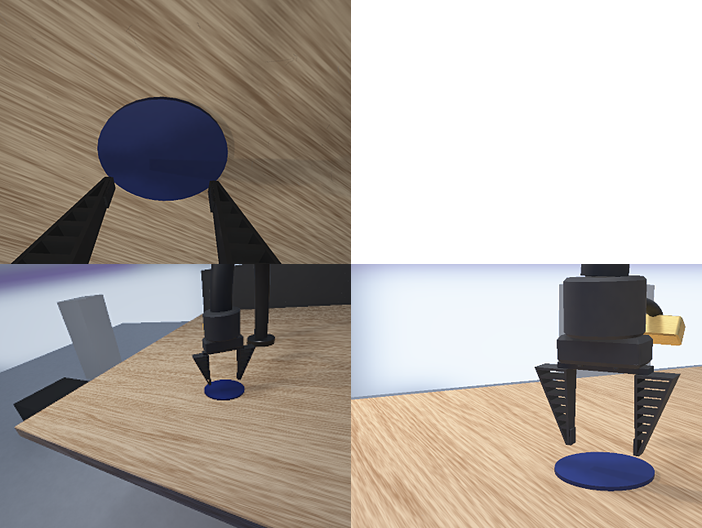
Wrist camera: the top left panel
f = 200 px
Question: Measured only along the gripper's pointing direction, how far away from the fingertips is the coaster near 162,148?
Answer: 2.0cm

